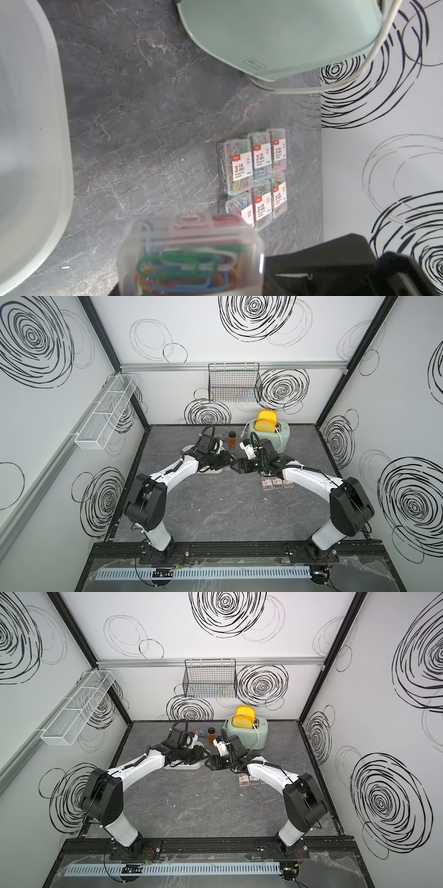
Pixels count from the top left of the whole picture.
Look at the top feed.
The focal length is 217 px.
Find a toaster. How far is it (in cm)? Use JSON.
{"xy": [271, 12], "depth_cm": 19.8}
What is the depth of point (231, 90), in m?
0.322
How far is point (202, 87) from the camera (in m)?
0.284
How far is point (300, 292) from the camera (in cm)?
15.1
